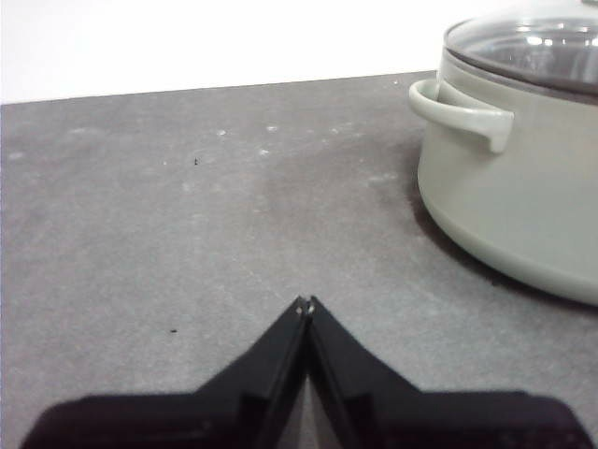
the pot located at (508, 207) L/R = right
TCP to the pot located at (508, 207) along tool axis = 12.6 cm
